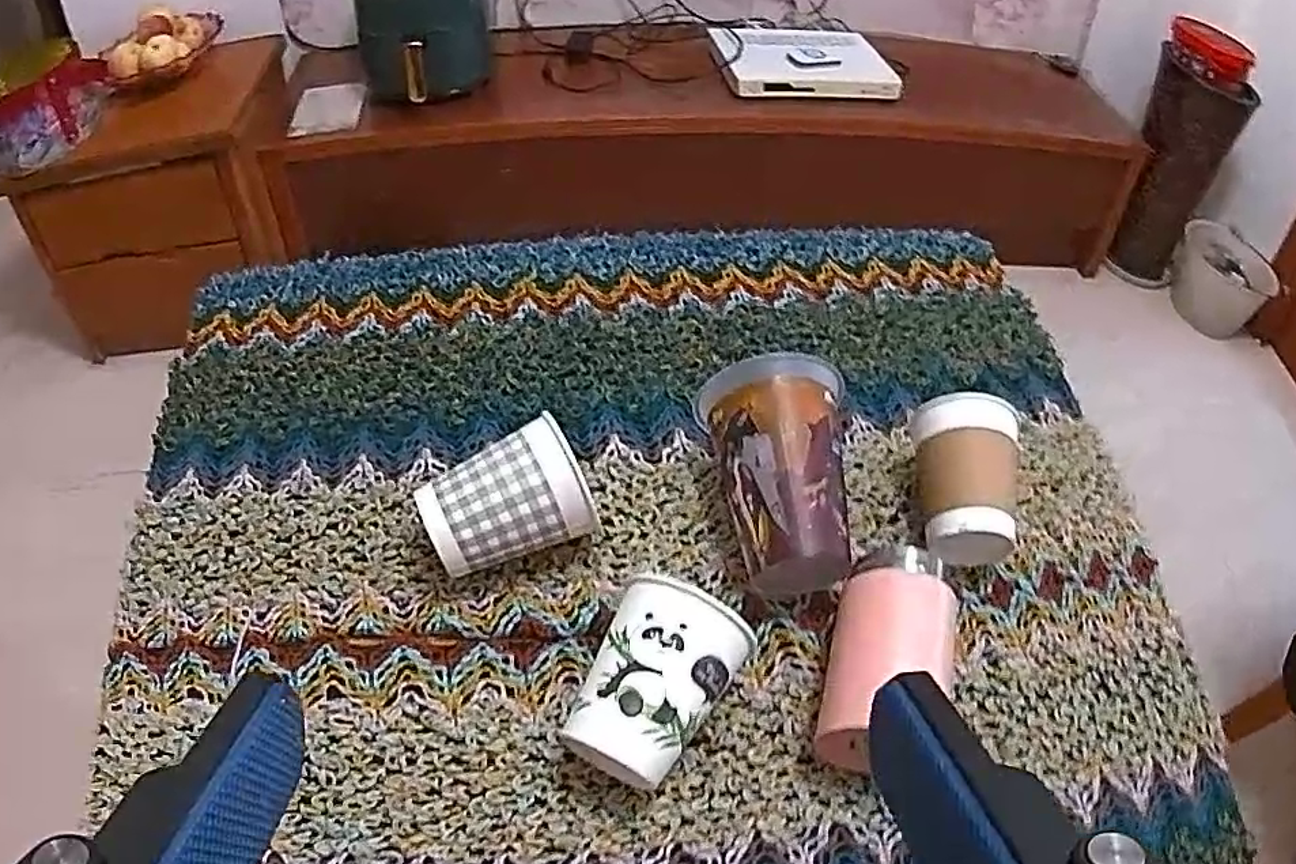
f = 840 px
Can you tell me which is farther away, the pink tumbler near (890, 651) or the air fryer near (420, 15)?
The air fryer.
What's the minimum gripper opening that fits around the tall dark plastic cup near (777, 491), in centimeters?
6.6 centimeters.
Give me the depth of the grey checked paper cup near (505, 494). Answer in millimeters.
428 millimeters.
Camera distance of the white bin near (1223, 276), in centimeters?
143.3 centimeters.
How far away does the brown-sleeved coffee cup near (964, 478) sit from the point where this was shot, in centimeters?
43.7 centimeters.
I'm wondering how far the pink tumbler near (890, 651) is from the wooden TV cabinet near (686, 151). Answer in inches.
46.9 inches.
